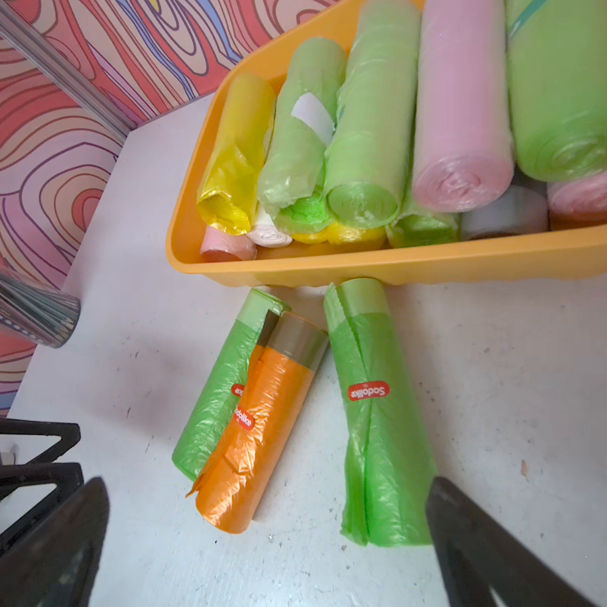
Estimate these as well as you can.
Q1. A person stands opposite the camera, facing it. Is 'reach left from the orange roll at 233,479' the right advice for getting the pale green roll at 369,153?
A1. Yes

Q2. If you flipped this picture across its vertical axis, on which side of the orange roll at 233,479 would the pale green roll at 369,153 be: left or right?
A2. Left

